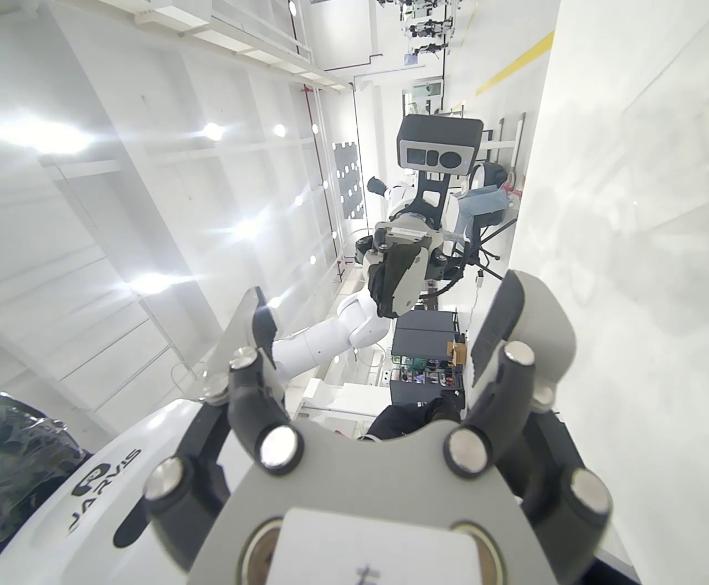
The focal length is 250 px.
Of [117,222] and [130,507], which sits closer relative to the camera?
[130,507]

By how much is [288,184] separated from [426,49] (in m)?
4.216

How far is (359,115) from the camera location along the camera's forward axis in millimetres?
6186

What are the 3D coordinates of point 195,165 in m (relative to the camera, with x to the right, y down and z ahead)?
(-2.721, -1.626, 3.724)

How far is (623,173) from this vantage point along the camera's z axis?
0.726 ft

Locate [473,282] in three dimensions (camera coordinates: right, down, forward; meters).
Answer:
(1.661, 0.158, 4.201)

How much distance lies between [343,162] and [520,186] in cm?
527.2

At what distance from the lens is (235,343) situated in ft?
0.297

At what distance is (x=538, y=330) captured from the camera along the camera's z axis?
0.249 ft

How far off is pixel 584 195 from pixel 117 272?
461.8cm

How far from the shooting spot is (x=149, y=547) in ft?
0.845

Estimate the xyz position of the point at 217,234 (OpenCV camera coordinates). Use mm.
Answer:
(-2596, -640, 4038)

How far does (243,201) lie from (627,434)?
5117 mm

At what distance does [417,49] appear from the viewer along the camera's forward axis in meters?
5.415

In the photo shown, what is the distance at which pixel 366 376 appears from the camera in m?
5.746

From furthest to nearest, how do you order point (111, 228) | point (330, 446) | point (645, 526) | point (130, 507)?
1. point (111, 228)
2. point (130, 507)
3. point (645, 526)
4. point (330, 446)

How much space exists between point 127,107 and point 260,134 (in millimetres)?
1959

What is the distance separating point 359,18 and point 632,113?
7.421 m

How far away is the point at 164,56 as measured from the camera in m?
3.429

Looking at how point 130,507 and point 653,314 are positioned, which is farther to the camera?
point 130,507

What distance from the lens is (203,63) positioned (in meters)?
3.820

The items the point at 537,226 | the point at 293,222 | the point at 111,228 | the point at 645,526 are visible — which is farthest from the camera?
the point at 293,222

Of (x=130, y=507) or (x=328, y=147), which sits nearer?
(x=130, y=507)
